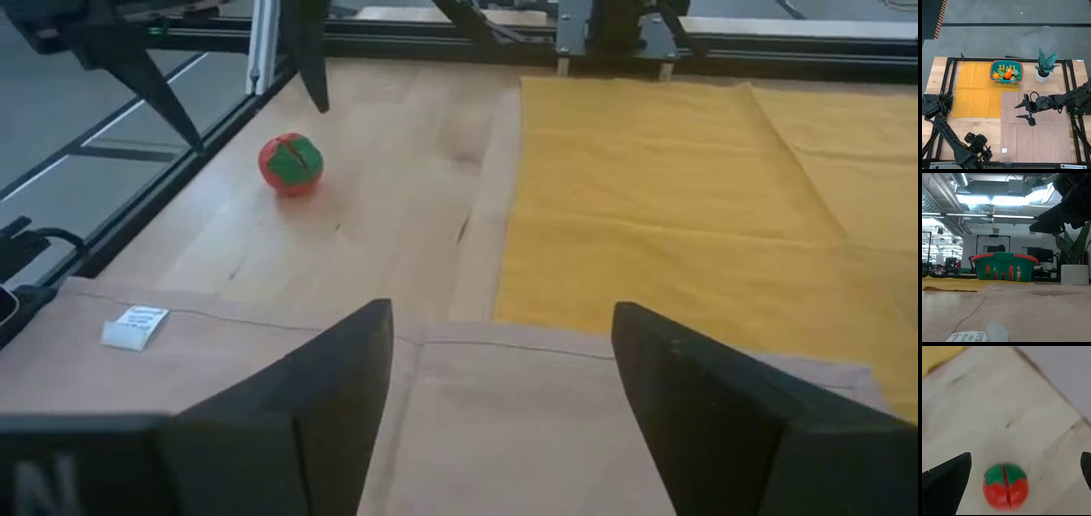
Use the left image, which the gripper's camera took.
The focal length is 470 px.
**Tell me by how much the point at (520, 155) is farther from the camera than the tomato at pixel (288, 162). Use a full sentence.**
How much farther the point at (520, 155) is than the tomato at pixel (288, 162) from the camera: 0.056 m.

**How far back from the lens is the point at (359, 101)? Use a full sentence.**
The camera is separated from the point at (359, 101) by 0.464 m.

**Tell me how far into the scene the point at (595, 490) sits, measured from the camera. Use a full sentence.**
The estimated depth of the point at (595, 490) from the camera is 0.203 m.

